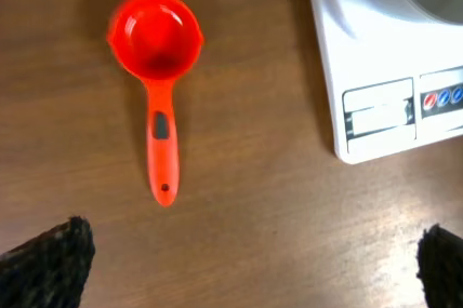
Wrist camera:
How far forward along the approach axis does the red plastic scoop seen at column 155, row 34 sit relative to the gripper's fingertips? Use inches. 7.1 inches ahead.
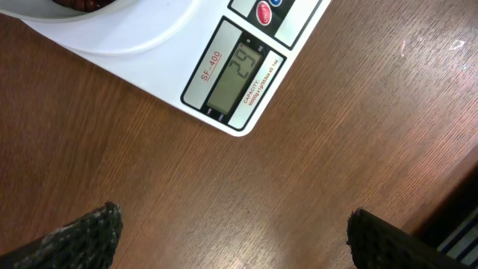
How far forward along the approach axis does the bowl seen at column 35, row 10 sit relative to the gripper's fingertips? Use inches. 2.3 inches ahead.
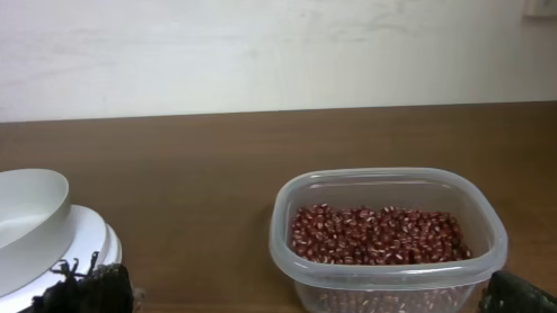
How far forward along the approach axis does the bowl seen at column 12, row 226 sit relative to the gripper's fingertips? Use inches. 7.4 inches ahead.
